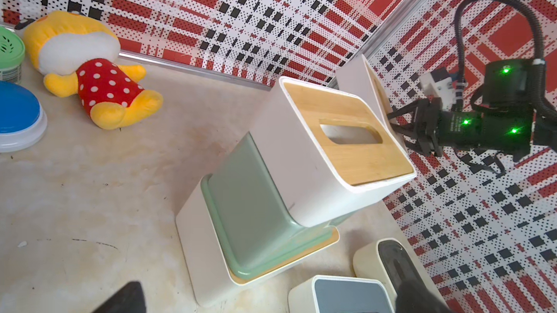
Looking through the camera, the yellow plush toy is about 14 inches away.
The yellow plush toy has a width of 5 inches.
